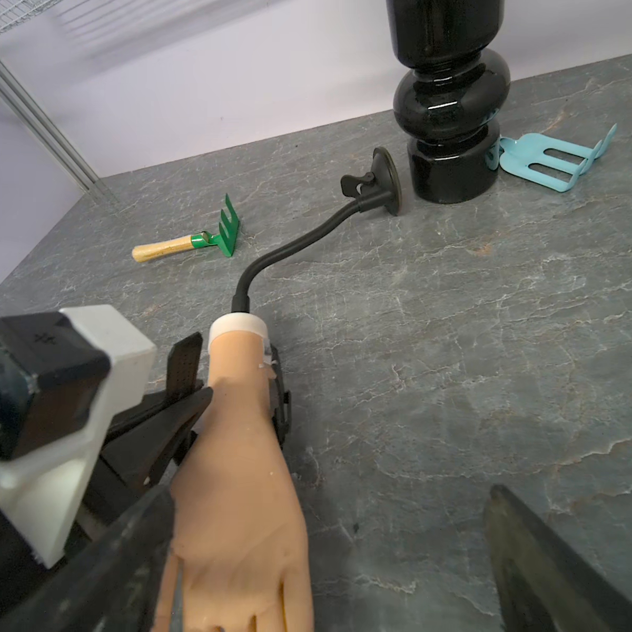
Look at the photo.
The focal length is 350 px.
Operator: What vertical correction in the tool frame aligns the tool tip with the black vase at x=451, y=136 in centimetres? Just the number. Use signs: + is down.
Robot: -7.4
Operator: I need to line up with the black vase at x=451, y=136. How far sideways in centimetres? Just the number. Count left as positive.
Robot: -11.2
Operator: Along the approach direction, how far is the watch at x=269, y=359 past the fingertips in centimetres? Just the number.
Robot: 16.5
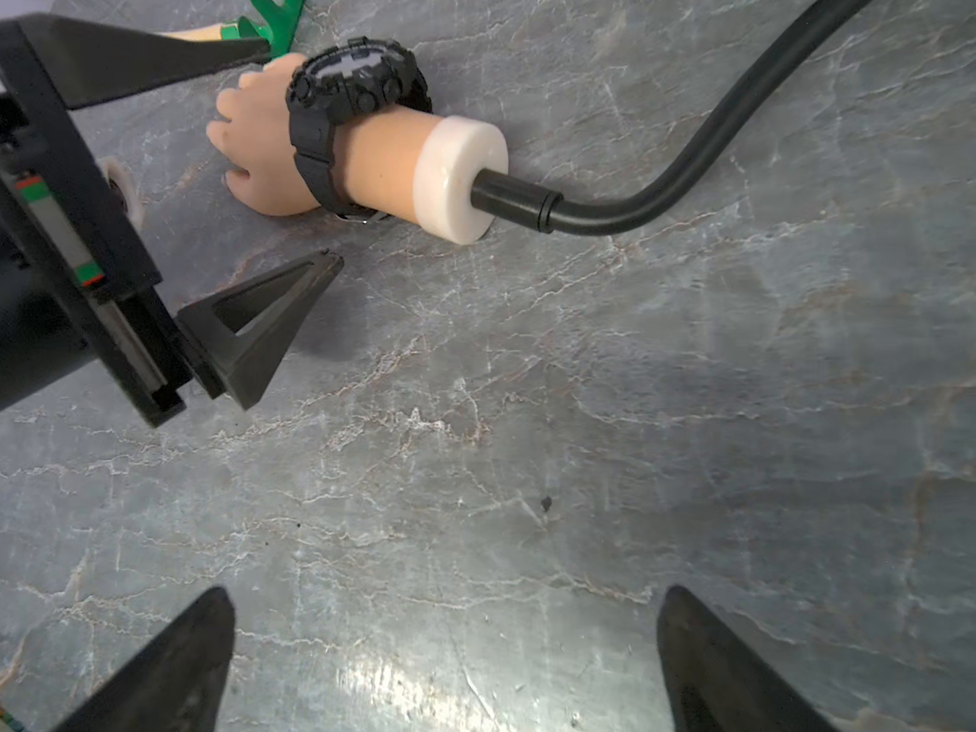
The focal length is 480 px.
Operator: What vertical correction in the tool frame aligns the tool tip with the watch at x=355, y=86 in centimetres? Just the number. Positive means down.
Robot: -8.8
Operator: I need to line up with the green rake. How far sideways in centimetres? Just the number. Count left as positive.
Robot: 11.3
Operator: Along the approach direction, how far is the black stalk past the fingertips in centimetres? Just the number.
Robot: 13.5
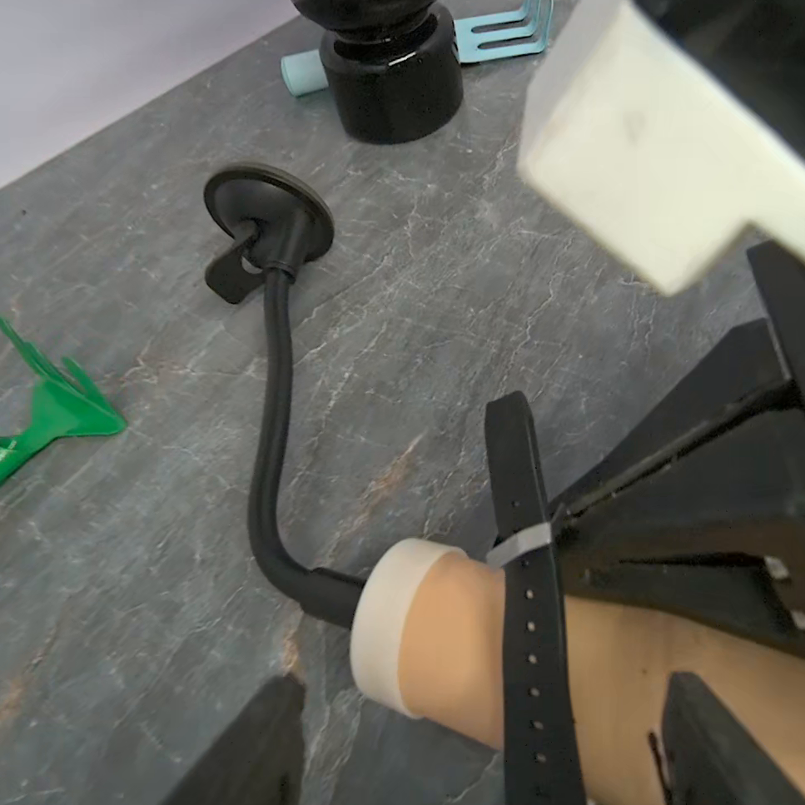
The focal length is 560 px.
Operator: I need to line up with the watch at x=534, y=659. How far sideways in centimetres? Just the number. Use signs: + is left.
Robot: -1.4
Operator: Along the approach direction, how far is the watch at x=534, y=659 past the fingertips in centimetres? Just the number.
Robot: 2.5
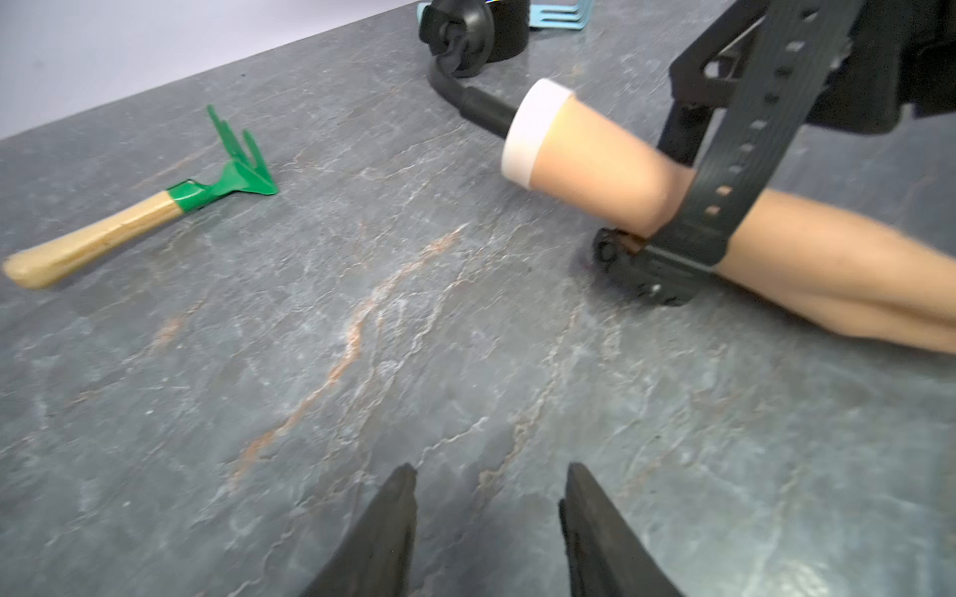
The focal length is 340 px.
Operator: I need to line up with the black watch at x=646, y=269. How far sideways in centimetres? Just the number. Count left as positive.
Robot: -7.4
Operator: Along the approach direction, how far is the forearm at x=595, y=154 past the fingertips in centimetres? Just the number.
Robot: 9.6
